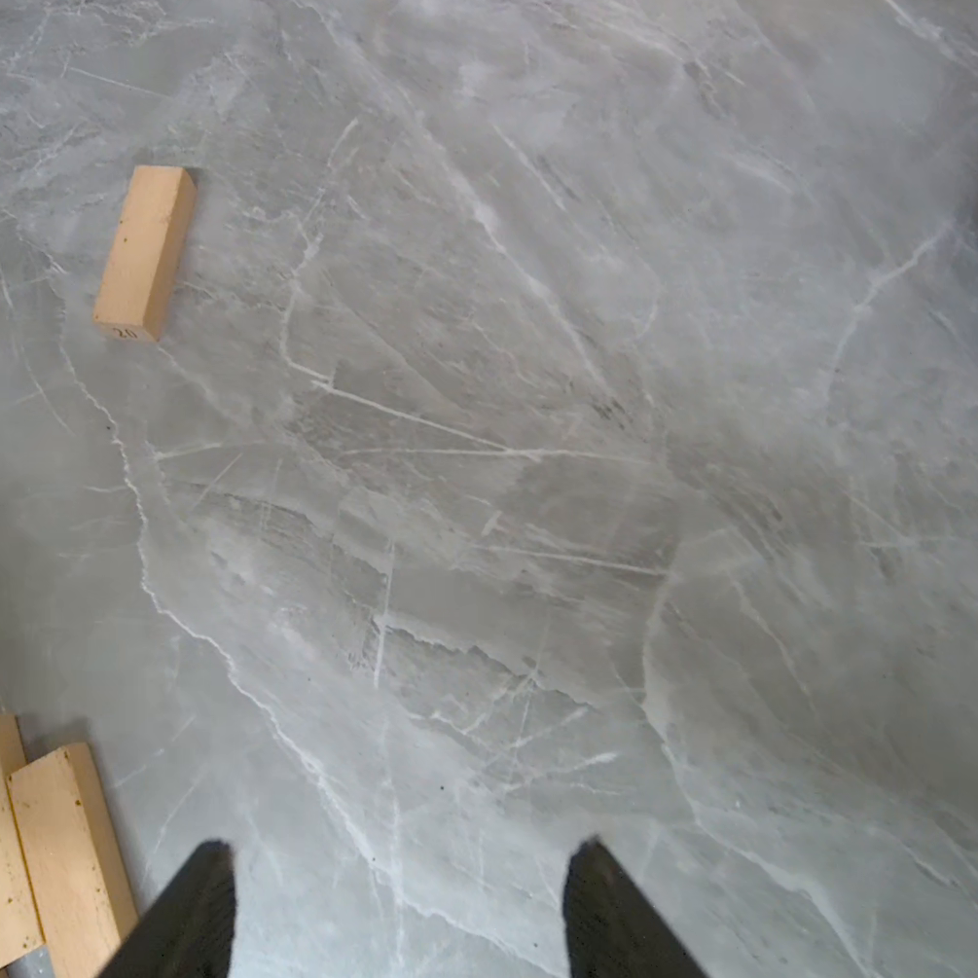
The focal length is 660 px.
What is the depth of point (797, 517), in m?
0.236
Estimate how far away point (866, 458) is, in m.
0.239
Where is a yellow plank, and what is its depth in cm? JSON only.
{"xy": [155, 221], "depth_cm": 28.8}
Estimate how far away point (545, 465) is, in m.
0.252
